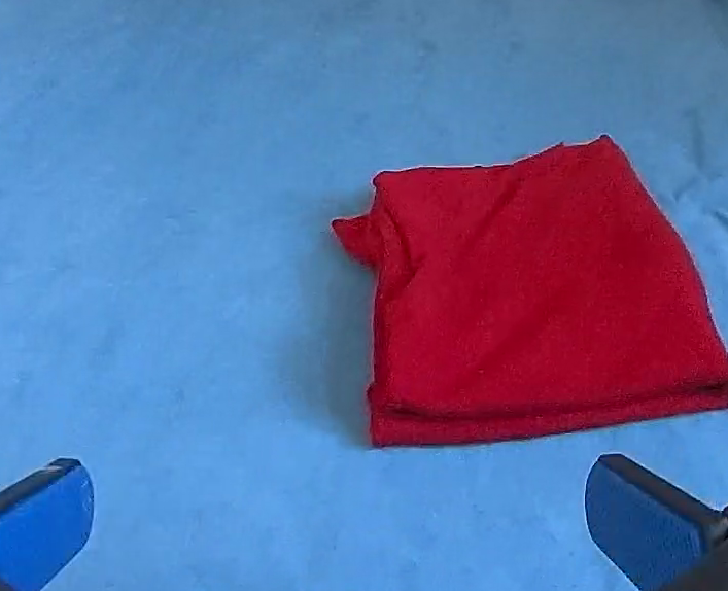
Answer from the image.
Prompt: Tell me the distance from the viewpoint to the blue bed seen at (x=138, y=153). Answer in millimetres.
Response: 684 millimetres

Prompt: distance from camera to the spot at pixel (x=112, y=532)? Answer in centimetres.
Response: 38 centimetres

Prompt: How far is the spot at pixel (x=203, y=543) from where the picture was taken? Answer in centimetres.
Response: 37 centimetres

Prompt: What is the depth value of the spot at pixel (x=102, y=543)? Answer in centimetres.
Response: 37 centimetres

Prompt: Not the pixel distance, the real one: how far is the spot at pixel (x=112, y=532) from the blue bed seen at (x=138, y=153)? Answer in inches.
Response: 16 inches

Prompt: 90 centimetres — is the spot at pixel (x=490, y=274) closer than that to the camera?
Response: yes

